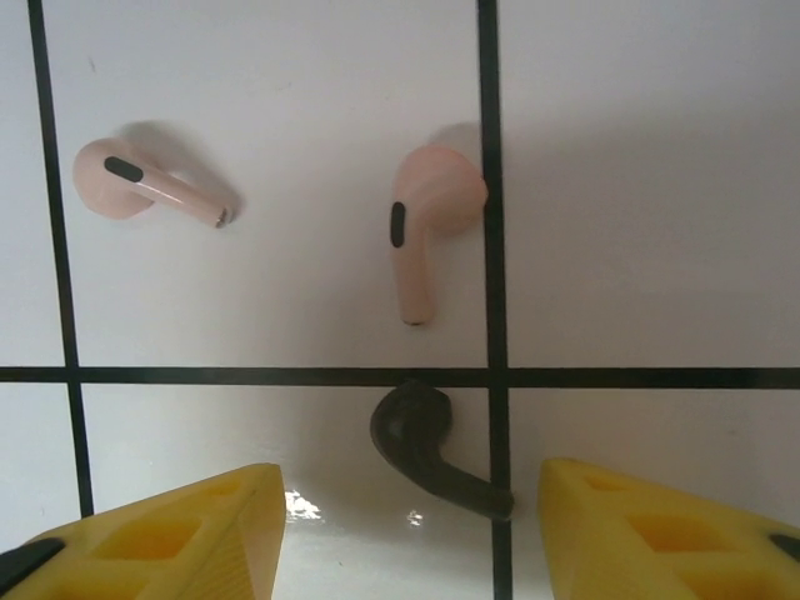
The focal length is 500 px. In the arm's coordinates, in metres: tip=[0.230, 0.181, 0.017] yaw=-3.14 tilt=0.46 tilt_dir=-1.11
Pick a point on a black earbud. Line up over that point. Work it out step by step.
Black earbud: at (428, 445)
Spot straight below the gripper: (410, 487)
Offset right in the picture ≈ 0.004 m
Offset up in the picture ≈ 0.009 m
Picture right, in the arm's axes = (cos(yaw), sin(yaw)) = (cos(-3.14), sin(-3.14)) = (-1.000, -0.002)
Picture up, in the arm's axes = (-sin(yaw), cos(yaw)) = (0.002, -1.000)
Move = offset right * picture right + offset up * picture up = 0.004 * (-1.000, -0.002) + 0.009 * (0.002, -1.000) = (-0.004, -0.009) m
New position = tip + move = (0.230, 0.181) + (-0.004, -0.009) = (0.226, 0.172) m
Distance to move = sqrt((-0.004)^2 + (-0.009)^2) = 0.010 m
Lined up before moving (within 0.02 m)? 0.010 < 0.02, so yes
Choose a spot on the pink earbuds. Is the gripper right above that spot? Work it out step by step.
Pink earbuds: at (424, 223)
Spot straight below the gripper: (410, 487)
Offset right in the picture ≈ 0.004 m
Offset up in the picture ≈ 0.049 m
Picture right, in the arm's axes = (cos(yaw), sin(yaw)) = (cos(-3.14), sin(-3.14)) = (-1.000, -0.002)
Picture up, in the arm's axes = (-sin(yaw), cos(yaw)) = (0.002, -1.000)
Move = offset right * picture right + offset up * picture up = 0.004 * (-1.000, -0.002) + 0.049 * (0.002, -1.000) = (-0.004, -0.049) m
New position = tip + move = (0.230, 0.181) + (-0.004, -0.049) = (0.226, 0.132) m
Distance to move = sqrt((-0.004)^2 + (-0.049)^2) = 0.049 m
Lined up (within 0.02 m)? 0.049 >= 0.02, so no
